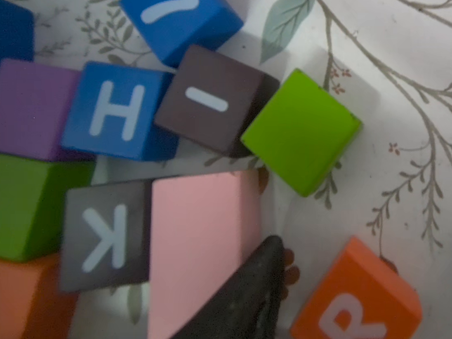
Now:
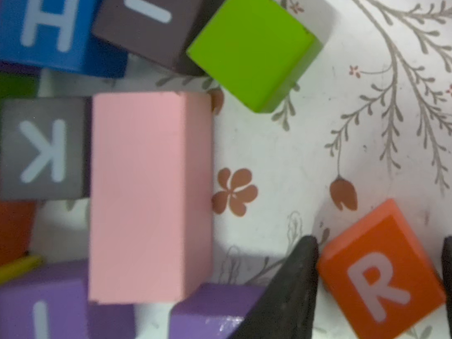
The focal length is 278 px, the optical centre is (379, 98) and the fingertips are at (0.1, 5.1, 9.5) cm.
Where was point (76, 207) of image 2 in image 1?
[118, 295]
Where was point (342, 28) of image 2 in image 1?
[381, 107]
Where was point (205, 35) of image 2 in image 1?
[259, 122]
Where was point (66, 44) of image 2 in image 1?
[130, 133]
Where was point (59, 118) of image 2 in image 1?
[120, 204]
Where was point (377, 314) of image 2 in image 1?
out of view
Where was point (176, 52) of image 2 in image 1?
[231, 138]
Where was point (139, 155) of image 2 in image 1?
[195, 240]
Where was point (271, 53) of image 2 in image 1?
[320, 138]
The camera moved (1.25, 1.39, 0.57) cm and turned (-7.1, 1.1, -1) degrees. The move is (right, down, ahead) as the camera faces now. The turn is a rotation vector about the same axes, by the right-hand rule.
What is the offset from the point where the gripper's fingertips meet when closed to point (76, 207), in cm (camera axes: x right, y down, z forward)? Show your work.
Same point in image 1: (118, 295)
Lens distortion: small
Corrected for the turn = (118, 295) rotated by (7.1, -1.1, 1) degrees = (125, 246)
Disparity in x = 125 - 76 = 49 px
Pixels from centre = 125 - 379 = -254 px
Depth = (focal length * move right - pixels from centre * move ahead) / disparity = (278 * 1.25 - (-254) * 0.57) / 49 = (347.5 - (-144.78)) / 49 = 492.28 / 49 = 10.0 cm
Right of the camera: about -11.0 cm
Down from the camera: about 3.7 cm
From the fingertips = (right, down, depth) - fingertips = (-11.0, 3.7, 10.0) - (0.1, 5.1, 9.5) = (-11.1, -1.4, 0.5) cm
Between the fingers? no
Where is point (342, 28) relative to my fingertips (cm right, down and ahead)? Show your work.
Same point in image 1: (381, 107)
Lens distortion: small, but non-square pixels can throw off triangulation
Estimated depth: about 10.3 cm
Right of the camera: about -1.4 cm
Down from the camera: about -2.4 cm
From the fingertips = (right, down, depth) - fingertips = (-1.4, -2.4, 10.3) - (0.1, 5.1, 9.5) = (-1.5, -7.5, 0.8) cm
Between the fingers? no
